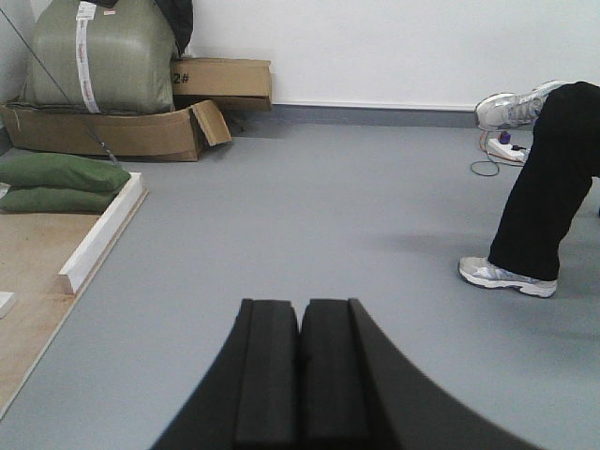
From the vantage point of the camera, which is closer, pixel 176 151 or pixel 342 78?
pixel 176 151

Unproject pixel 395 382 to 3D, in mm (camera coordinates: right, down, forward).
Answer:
(19, 33, 91)

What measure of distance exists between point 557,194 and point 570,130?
19.0 centimetres

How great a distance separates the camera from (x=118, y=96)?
80.07 inches

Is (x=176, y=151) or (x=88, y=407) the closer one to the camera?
(x=88, y=407)

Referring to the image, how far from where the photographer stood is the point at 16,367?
1.192 metres

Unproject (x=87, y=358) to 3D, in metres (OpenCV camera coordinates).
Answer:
(-0.556, 0.389, 1.237)

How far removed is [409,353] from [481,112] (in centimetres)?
71.9

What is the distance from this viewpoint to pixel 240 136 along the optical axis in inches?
100.14

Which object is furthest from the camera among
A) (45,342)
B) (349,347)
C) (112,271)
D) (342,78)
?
(342,78)

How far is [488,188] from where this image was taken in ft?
6.822

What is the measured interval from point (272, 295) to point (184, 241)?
0.450 m

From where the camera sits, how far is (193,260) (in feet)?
5.265

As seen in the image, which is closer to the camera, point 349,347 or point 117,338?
point 349,347

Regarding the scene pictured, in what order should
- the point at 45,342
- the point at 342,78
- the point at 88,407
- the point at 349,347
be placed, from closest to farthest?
the point at 349,347 < the point at 88,407 < the point at 45,342 < the point at 342,78

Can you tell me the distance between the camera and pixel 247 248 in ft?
5.455

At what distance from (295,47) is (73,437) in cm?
205.8

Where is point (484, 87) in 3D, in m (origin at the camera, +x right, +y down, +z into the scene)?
(1.007, -0.673, 2.540)

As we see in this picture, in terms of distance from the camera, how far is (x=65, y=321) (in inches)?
53.07

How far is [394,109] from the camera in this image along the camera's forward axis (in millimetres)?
2642

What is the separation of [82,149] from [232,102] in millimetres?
751

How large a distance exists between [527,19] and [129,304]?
225.8 centimetres

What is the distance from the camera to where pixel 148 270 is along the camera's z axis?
1.551 m
